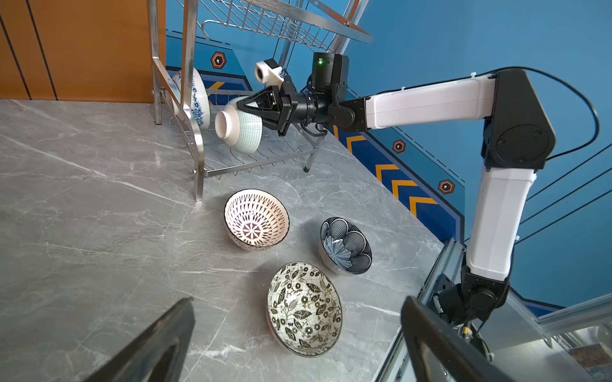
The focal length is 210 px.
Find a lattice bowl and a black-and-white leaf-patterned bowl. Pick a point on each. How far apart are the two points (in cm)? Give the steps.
Lattice bowl: at (256, 212), depth: about 41.2 cm
Black-and-white leaf-patterned bowl: at (304, 308), depth: about 34.4 cm
Gap across the image: about 16.5 cm
Depth gap = 41.2 - 34.4 = 6.8 cm
Distance = sqrt(gap across the image^2 + depth gap^2) = sqrt(16.5^2 + 6.8^2) = 17.8 cm
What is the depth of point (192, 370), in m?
0.25
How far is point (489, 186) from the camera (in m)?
0.34
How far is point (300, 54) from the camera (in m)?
0.77
